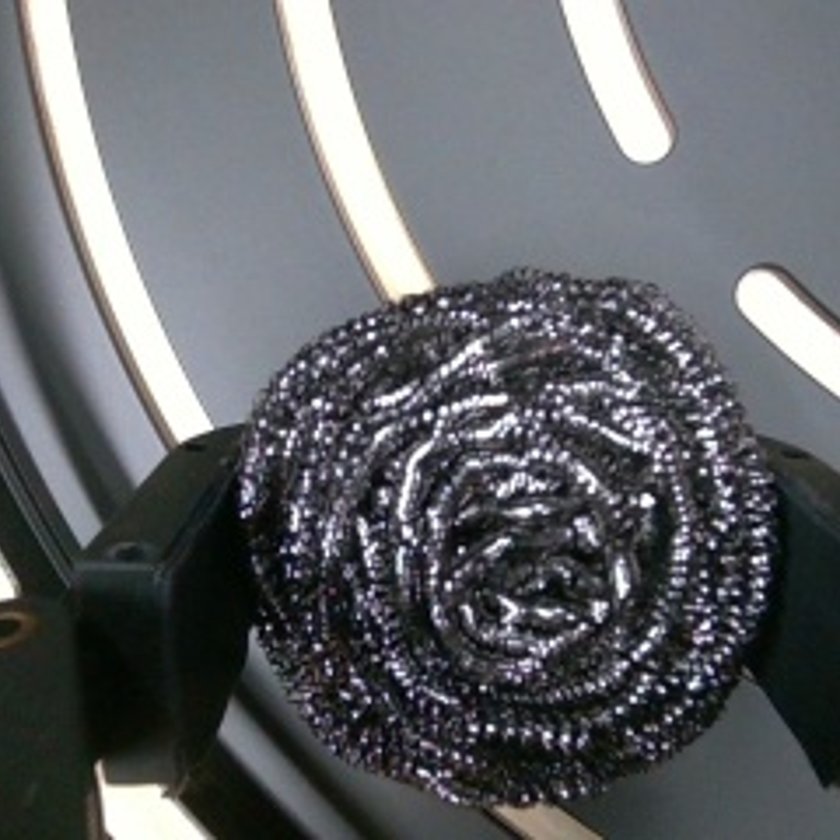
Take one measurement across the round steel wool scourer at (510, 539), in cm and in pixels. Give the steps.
Real size ~ 4.6 cm
Endpoints: (258, 575), (775, 503)
Size in pixels = sqrt((775 - 258)**2 + (575 - 503)**2) = 522 px
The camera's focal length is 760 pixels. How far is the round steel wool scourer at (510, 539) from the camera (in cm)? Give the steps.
Depth = focal length * real size / size in pixels = 760 * 4.6 / 522 = 6.7 cm
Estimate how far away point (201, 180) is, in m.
0.117
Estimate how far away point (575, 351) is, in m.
0.063
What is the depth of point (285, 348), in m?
0.117
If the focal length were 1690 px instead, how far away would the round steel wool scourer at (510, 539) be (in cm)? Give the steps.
Depth = focal length * real size / size in pixels = 1690 * 4.6 / 522 = 14.9 cm
